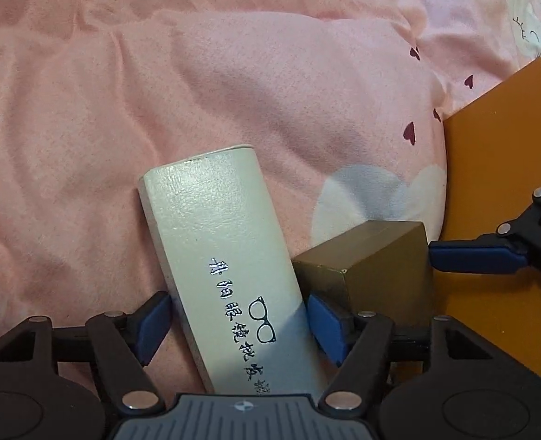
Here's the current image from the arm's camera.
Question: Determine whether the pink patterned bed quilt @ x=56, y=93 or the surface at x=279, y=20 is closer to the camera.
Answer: pink patterned bed quilt @ x=56, y=93

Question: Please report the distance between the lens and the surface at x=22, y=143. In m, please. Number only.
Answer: 0.110

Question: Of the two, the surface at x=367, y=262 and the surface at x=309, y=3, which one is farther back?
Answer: surface at x=309, y=3

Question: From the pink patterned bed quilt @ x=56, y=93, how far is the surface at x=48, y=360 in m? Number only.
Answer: 0.114

